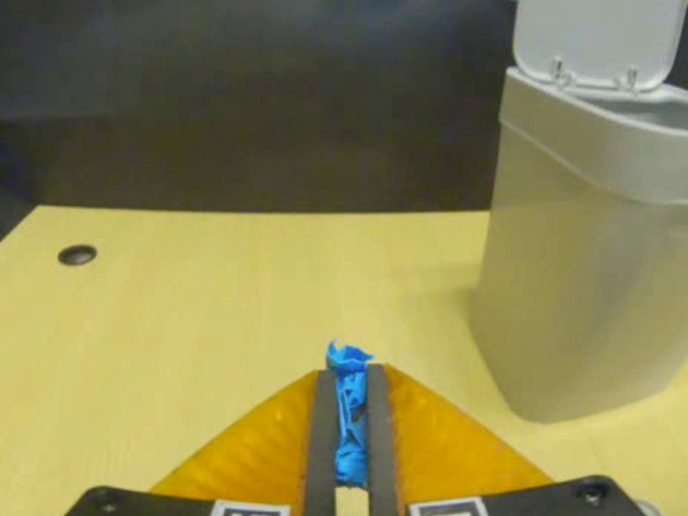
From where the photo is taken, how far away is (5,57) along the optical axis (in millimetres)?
511

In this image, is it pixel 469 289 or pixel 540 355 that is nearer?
pixel 540 355

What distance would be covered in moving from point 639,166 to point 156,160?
0.642 metres

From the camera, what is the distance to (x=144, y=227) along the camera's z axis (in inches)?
26.49

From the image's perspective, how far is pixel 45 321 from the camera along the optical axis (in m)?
0.464

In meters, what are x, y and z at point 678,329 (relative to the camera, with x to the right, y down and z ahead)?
(0.279, 0.086, 0.327)

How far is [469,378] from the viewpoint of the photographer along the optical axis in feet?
1.501

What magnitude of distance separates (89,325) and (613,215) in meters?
0.505

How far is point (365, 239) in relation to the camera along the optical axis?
0.694 meters

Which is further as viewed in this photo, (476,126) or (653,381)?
(476,126)

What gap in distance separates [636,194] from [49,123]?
736mm

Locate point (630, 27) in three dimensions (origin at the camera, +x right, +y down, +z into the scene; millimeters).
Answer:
(300, -250, 366)

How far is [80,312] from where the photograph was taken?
19.15 inches

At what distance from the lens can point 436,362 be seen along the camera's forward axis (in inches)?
18.87

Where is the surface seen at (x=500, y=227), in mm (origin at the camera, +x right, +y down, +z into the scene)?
(150, -29, 437)

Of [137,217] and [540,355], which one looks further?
[137,217]

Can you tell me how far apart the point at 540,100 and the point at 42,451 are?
0.515 meters

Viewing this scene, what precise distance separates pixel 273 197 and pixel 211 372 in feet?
1.254

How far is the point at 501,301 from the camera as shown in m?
0.438

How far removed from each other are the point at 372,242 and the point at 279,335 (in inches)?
9.68

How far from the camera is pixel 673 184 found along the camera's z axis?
22.6 centimetres
